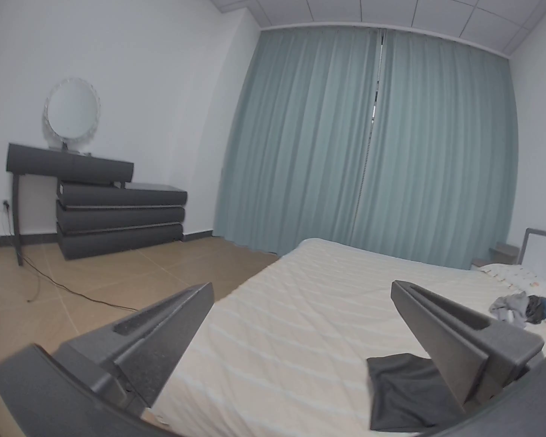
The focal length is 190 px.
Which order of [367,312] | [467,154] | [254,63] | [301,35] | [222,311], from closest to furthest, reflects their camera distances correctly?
[222,311] → [367,312] → [467,154] → [301,35] → [254,63]

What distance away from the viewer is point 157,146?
6.165 ft

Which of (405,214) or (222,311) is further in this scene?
(405,214)

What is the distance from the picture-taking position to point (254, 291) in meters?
0.688

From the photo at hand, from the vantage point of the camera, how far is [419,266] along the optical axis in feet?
3.924

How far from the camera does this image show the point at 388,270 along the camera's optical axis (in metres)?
1.094

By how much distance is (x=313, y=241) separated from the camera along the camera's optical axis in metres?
1.552

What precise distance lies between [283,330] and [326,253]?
0.845 m

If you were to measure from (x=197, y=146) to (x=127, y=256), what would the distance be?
124.6cm

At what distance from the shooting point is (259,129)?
2116 millimetres

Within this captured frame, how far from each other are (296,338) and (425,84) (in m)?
2.355

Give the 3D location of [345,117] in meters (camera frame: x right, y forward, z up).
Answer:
(0.710, 1.687, 1.012)

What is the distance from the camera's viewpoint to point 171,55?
1542mm

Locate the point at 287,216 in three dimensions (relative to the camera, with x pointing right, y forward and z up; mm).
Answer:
(156, 2043, 16)

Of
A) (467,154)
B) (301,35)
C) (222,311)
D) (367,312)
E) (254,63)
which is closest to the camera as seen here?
(222,311)

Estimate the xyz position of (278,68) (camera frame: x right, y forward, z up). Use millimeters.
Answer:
(8, 1955, 1811)

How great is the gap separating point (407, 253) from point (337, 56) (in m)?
2.255

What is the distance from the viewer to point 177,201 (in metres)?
1.949

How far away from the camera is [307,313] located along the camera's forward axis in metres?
0.607

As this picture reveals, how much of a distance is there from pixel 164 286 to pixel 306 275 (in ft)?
3.175

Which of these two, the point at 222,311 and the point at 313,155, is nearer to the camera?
the point at 222,311

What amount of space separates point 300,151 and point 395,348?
1835 millimetres

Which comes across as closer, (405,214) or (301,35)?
(405,214)
